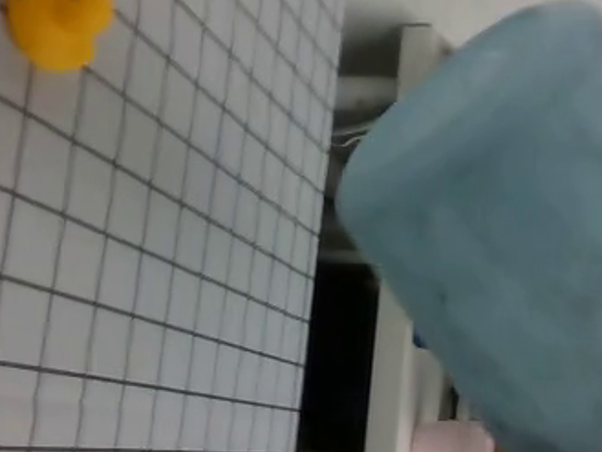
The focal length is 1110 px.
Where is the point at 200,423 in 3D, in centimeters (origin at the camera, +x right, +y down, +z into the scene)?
(-6.5, 12.8, 71.6)

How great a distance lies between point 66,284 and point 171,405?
0.494 feet

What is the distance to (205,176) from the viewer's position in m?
0.719

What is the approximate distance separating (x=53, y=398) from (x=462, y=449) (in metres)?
0.612

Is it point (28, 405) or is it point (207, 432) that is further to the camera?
point (207, 432)

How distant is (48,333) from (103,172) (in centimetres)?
9.7

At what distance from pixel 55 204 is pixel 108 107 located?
7.4 centimetres

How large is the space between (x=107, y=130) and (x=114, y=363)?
0.124 meters

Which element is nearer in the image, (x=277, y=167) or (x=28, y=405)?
(x=28, y=405)

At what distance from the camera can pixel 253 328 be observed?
807 mm

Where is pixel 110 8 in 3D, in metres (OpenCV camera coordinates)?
(-0.085, -0.098, 0.509)

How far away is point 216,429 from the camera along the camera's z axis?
744 mm

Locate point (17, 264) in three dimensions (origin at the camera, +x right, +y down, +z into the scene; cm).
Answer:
(-12.8, 1.8, 50.7)

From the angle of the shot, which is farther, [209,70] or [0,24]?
[209,70]

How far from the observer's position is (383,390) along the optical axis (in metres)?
1.082

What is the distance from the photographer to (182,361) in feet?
2.244

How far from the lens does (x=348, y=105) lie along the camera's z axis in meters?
1.295

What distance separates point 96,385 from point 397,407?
1.764 ft

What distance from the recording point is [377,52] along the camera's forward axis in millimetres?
1286

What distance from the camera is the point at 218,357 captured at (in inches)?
29.29

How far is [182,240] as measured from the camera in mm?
685
